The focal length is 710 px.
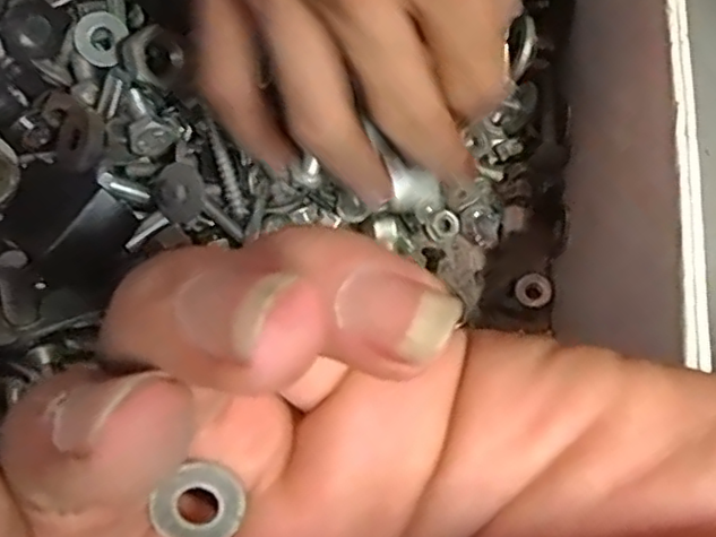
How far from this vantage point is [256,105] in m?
0.21

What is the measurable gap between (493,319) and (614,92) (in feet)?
0.29

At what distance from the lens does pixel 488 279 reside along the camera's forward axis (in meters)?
0.26

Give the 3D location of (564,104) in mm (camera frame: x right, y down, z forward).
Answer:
(76, -60, 258)

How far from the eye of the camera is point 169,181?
0.23m

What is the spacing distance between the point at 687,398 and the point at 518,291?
0.14 meters

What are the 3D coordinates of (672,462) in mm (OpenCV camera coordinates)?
(46, 28, 104)

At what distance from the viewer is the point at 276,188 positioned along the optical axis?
0.25m

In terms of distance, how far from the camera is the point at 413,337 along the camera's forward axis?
0.246 feet

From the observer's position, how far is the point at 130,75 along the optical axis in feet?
0.80

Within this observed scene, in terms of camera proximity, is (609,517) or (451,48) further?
(451,48)

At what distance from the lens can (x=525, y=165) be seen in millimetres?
253

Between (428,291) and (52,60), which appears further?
(52,60)

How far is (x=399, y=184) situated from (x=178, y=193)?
7.4cm

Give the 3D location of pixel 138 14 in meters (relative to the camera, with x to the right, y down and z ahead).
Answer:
(-0.079, -0.092, 0.258)

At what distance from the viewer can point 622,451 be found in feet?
0.35

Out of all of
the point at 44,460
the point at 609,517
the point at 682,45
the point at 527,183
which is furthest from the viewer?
the point at 527,183

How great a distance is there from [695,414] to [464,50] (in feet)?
0.36

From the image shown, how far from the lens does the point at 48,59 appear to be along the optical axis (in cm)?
25.4

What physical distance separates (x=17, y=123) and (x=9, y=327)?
70 mm

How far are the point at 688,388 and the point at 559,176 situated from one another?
0.15m

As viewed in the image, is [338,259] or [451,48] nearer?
[338,259]

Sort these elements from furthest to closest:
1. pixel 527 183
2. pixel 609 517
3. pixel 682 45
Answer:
1. pixel 527 183
2. pixel 682 45
3. pixel 609 517
